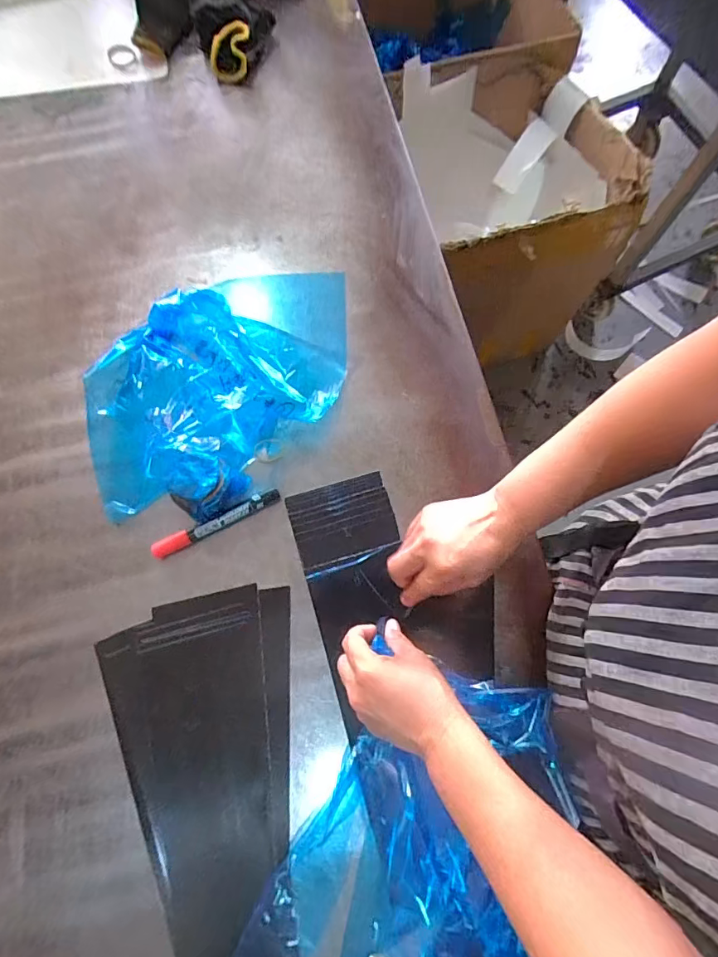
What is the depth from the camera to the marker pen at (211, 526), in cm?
49.0
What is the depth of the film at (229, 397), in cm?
51.7
